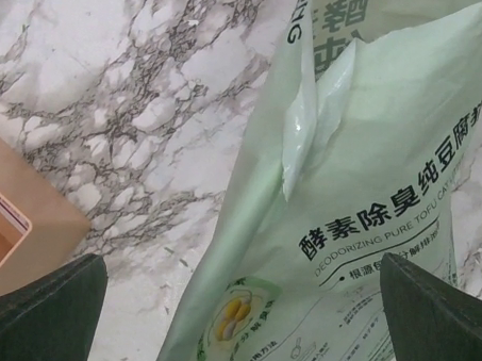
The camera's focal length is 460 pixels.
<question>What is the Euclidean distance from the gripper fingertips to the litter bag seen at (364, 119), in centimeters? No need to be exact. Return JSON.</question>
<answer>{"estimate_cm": 6}</answer>
